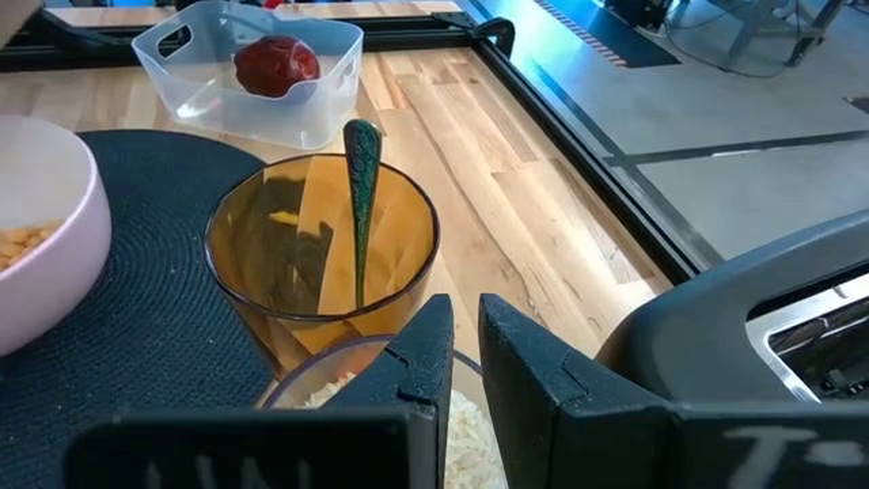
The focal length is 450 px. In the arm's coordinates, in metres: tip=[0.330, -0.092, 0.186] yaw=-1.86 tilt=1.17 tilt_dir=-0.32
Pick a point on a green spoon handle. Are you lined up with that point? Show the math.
Green spoon handle: pixel (361, 177)
Where the gripper would land if lowered straight down: below the picture
Gap right in the picture ≈ -0.040 m
Gap up in the picture ≈ 0.099 m
Picture right, in the arm's axes = (cos(yaw), sin(yaw)) = (cos(-1.86), sin(-1.86)) = (-0.285, -0.958)
Picture up, in the arm's axes = (-sin(yaw), cos(yaw)) = (0.958, -0.285)
Move = gap right × picture right + gap up × picture up = -0.040 × (-0.285, -0.958) + 0.099 × (0.958, -0.285) = (0.106, 0.010) m
Target = tip + move = (0.330, -0.092) + (0.106, 0.010) = (0.436, -0.082) m
Distance to move = √(0.106² + 0.010²) = 0.106 m
Lined up (within 0.02 m)? 0.106 ≥ 0.02, so no
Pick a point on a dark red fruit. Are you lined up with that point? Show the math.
Dark red fruit: pixel (276, 64)
Where the gripper would land if lowered straight down: below the picture
Gap right in the picture ≈ -0.165 m
Gap up in the picture ≈ 0.388 m
Picture right, in the arm's axes = (cos(yaw), sin(yaw)) = (cos(-1.86), sin(-1.86)) = (-0.285, -0.958)
Picture up, in the arm's axes = (-sin(yaw), cos(yaw)) = (0.958, -0.285)
Move = gap right × picture right + gap up × picture up = -0.165 × (-0.285, -0.958) + 0.388 × (0.958, -0.285) = (0.419, 0.047) m
Target = tip + move = (0.330, -0.092) + (0.419, 0.047) = (0.749, -0.045) m
Distance to move = √(0.419² + 0.047²) = 0.422 m
Lined up (within 0.02 m)? 0.422 ≥ 0.02, so no
